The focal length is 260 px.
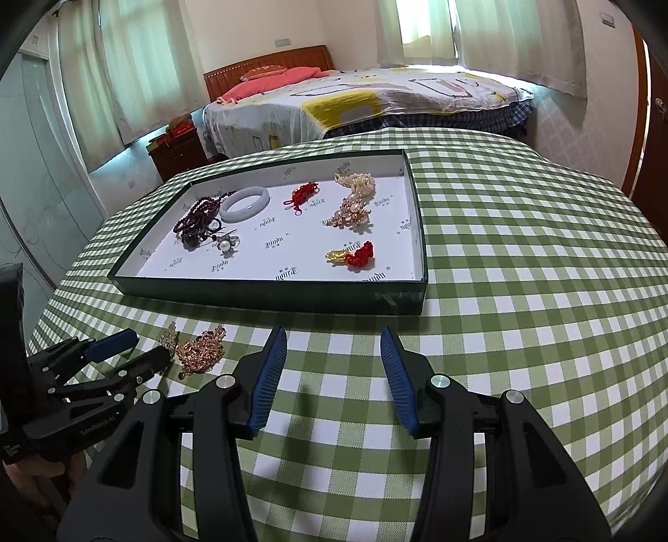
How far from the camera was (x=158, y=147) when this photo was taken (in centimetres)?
157.5

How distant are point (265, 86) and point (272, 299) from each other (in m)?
2.169

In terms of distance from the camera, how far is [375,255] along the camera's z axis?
0.210 m

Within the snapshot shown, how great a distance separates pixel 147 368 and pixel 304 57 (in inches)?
118.11

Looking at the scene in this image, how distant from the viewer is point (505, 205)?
0.763 ft

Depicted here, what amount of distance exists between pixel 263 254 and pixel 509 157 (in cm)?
39.0

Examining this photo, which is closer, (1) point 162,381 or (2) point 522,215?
(1) point 162,381

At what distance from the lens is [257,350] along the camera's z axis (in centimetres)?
16.7

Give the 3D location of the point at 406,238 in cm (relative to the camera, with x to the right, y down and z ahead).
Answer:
(6.3, -2.7, 21.7)

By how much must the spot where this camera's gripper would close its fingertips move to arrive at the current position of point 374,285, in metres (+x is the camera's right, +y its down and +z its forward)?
(0.022, -0.027, 0.016)

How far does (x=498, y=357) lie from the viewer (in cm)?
13.0

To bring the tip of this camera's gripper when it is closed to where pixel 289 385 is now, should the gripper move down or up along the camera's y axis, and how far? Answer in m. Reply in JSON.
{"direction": "down", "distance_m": 0.035}

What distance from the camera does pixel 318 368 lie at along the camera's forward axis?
0.151m

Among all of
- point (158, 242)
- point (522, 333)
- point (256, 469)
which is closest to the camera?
point (256, 469)

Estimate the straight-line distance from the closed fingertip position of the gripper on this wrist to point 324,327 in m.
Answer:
0.043

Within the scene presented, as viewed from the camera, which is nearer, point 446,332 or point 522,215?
point 446,332

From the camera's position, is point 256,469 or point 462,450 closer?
point 462,450

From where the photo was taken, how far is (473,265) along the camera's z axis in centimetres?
18.5

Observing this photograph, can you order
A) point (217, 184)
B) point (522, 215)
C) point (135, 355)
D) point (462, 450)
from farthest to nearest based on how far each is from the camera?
1. point (217, 184)
2. point (522, 215)
3. point (135, 355)
4. point (462, 450)

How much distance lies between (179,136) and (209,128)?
0.265 m

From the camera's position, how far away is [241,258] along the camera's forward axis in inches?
9.44

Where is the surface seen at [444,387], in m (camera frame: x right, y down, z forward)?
(0.035, 0.038, 0.071)

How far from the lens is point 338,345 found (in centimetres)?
16.0

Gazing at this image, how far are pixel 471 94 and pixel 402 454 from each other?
3.989 ft

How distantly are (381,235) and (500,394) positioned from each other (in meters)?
0.161

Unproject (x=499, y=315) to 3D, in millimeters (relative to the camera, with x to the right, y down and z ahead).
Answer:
(114, 32, 149)

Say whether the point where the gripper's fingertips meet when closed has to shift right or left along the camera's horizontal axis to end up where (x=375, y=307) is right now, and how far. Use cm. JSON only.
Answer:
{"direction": "right", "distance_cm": 2.6}
